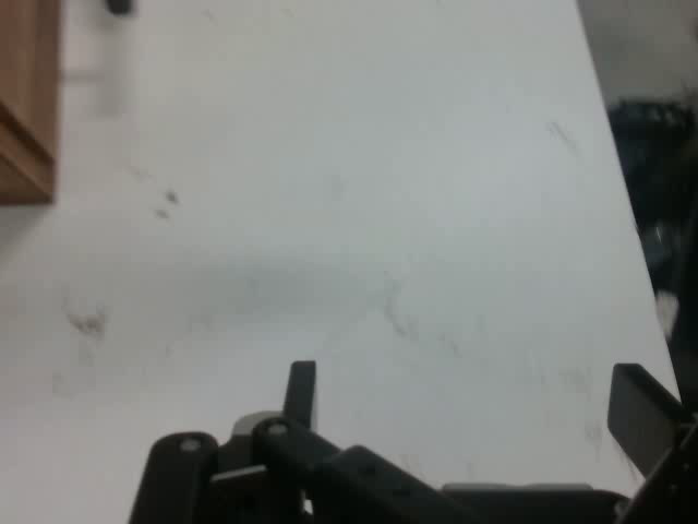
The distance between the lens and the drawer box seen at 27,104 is 346 millimetres.
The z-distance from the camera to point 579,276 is 398 millimetres.
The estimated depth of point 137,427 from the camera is 360 millimetres.
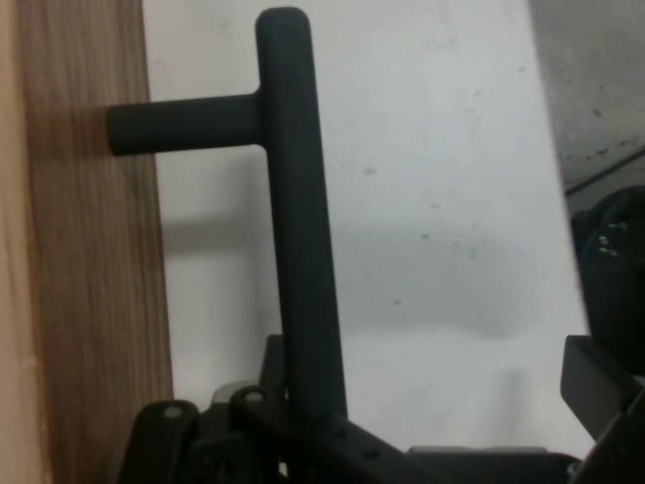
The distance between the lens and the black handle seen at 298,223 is 132 millimetres.
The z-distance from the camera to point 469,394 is 234 millimetres.
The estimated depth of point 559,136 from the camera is 791 millimetres.
